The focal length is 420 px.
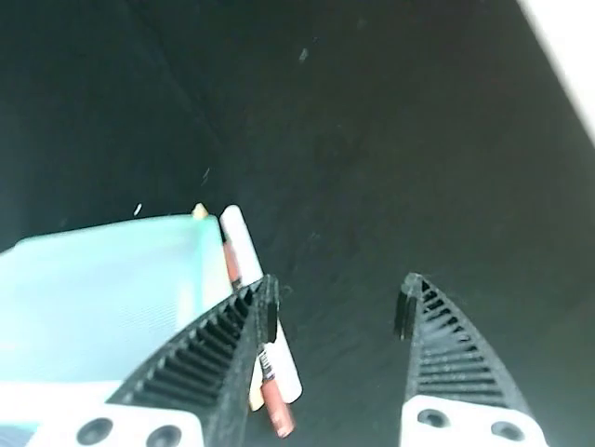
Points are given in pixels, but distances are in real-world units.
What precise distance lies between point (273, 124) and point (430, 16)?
7.16 inches

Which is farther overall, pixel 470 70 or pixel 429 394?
pixel 470 70

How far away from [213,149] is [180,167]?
2.8 centimetres

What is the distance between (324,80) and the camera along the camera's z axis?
0.356 m

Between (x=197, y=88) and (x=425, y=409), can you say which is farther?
(x=197, y=88)

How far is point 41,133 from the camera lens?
0.984ft

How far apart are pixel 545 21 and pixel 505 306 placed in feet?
0.817

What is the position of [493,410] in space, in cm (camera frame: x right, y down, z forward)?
(3.6, 3.5, 7.6)

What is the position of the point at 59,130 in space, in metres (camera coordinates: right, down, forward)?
(-0.169, -0.062, 0.303)

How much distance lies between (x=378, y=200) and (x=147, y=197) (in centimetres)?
18.5

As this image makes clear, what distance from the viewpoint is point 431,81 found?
37.9 centimetres

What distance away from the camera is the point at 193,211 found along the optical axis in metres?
0.315

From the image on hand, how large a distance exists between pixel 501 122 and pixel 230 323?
0.369 meters

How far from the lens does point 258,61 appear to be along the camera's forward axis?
0.344 meters

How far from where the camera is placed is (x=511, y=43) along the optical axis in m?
0.400

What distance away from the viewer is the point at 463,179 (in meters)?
0.378

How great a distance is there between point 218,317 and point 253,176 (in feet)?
0.746

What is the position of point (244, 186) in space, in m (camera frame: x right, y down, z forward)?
(-0.040, -0.024, 0.329)

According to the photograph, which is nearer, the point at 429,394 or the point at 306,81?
the point at 429,394

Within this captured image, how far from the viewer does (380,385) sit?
34.2 centimetres

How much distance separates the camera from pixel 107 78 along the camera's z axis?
0.315m
